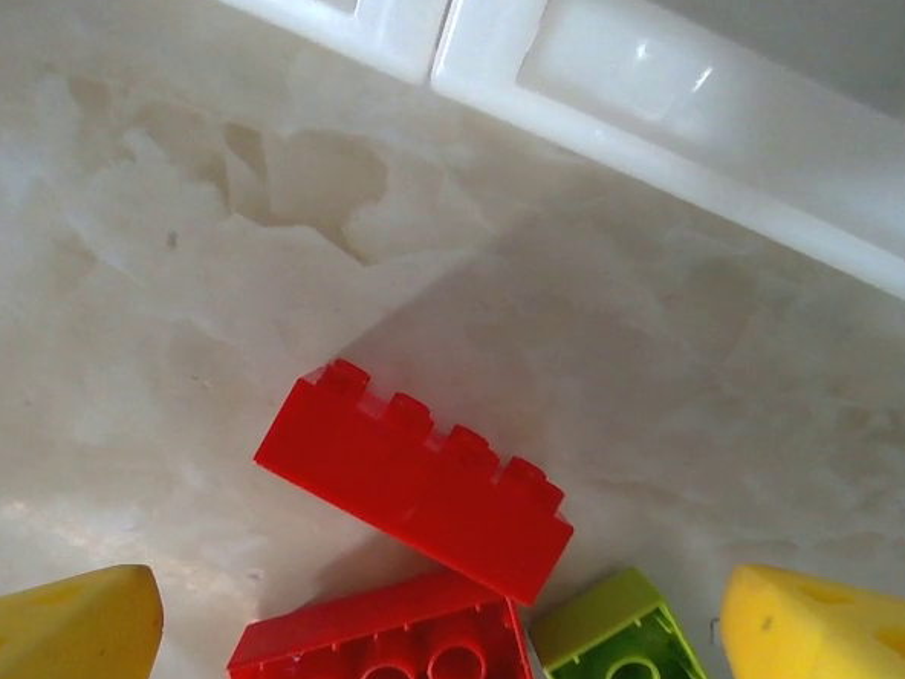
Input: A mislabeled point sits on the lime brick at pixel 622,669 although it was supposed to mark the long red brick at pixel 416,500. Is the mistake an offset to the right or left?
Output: Right.
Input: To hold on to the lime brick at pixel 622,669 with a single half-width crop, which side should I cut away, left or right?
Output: Left.
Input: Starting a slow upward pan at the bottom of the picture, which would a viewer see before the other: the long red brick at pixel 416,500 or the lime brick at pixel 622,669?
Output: The lime brick.
